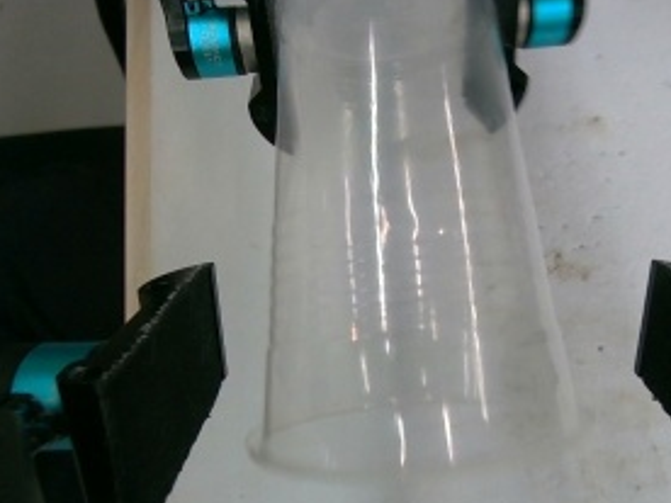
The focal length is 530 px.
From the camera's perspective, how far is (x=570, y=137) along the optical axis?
24.2 cm

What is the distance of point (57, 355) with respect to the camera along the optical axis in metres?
0.08

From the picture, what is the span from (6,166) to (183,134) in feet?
0.71

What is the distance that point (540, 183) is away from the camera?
0.23 meters

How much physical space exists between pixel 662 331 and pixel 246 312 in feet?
0.54

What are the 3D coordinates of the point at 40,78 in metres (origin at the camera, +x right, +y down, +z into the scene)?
(-0.616, -0.361, 1.160)

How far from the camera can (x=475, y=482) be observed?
19.5 cm

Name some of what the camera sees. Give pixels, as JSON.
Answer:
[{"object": "cup", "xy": [412, 278]}]

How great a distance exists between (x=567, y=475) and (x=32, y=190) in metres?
0.37

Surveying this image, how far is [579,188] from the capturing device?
233mm

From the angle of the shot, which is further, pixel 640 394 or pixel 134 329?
pixel 640 394

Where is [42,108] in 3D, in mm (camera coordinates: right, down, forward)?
(-597, -293, 1132)

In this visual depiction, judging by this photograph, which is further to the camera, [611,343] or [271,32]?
[611,343]

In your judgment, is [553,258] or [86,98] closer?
[553,258]

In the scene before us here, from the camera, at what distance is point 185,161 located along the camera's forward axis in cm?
25.1

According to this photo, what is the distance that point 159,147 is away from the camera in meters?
0.26

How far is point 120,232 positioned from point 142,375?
1.044 feet

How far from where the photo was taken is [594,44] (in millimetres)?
260
